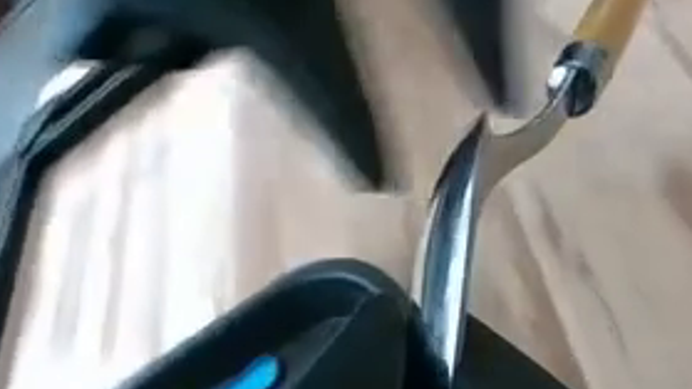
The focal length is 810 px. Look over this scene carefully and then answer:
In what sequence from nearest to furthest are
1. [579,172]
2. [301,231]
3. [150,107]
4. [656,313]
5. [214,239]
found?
[656,313] < [579,172] < [301,231] < [214,239] < [150,107]

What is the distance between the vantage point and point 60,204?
693mm

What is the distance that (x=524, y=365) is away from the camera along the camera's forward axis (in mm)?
83

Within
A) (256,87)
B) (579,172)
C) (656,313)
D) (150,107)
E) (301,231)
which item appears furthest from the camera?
(150,107)

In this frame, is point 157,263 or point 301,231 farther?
point 157,263

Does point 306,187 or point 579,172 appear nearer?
point 579,172

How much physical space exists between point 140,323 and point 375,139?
1.140 feet

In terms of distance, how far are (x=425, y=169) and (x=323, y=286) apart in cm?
8.2

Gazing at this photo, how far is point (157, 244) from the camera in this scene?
546 millimetres

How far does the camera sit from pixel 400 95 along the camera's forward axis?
18.21 inches

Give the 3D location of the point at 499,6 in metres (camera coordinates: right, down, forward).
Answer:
(0.033, -0.041, 0.173)

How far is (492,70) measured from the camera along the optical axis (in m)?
0.17

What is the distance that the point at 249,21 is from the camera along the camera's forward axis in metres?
0.20

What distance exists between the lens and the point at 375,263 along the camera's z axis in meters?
0.39

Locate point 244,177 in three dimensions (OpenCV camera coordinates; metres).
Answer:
(-0.066, -0.011, 0.523)

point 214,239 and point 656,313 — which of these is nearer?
point 656,313

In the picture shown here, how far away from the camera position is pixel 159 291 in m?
0.51

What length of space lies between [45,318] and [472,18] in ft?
1.67

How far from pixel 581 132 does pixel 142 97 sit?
1.496 ft

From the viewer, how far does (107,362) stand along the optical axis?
0.50m

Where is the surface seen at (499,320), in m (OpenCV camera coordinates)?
(0.062, 0.051, 0.328)

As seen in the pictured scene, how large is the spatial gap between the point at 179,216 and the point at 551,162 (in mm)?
279
